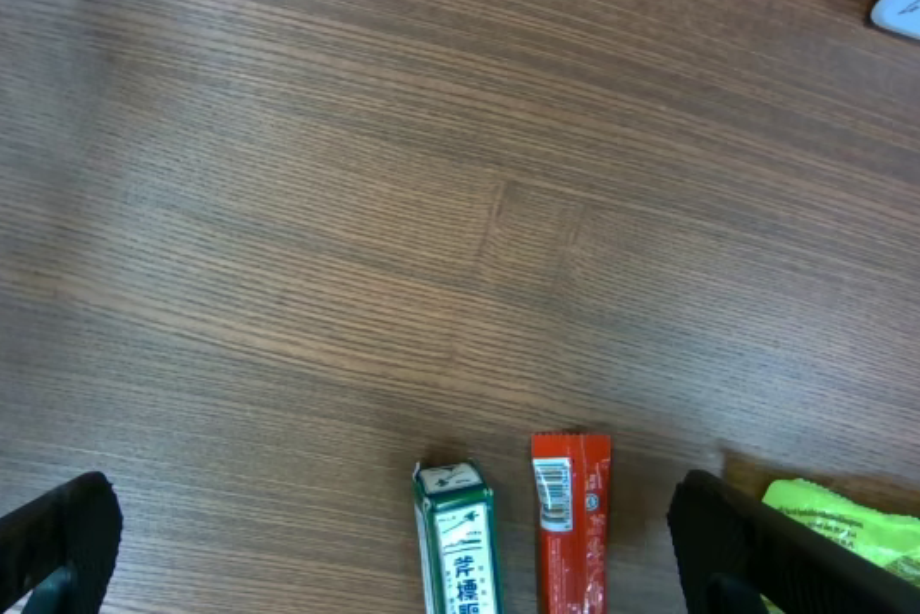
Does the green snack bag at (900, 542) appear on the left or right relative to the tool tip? right
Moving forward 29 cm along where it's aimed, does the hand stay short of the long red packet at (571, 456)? no
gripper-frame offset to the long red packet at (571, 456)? right 7.8 cm, down 9.7 cm and forward 12.3 cm
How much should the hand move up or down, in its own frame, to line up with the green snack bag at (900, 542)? down 14.3 cm
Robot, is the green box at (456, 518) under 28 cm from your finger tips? yes
